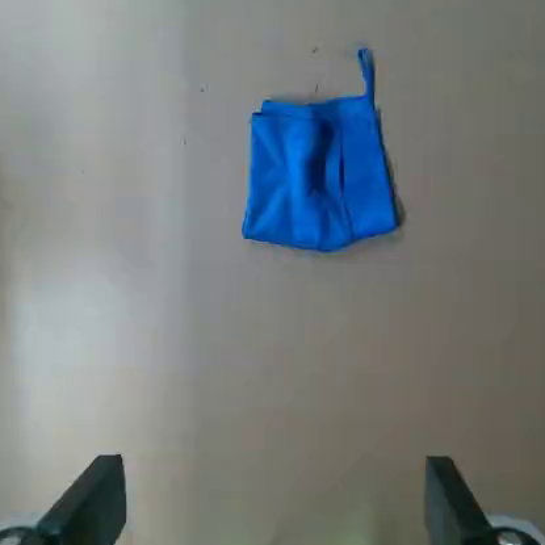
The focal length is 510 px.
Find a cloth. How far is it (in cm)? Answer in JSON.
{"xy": [321, 189], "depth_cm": 53.2}
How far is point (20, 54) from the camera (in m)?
0.511
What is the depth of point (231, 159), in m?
0.538
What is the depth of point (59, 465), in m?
0.631
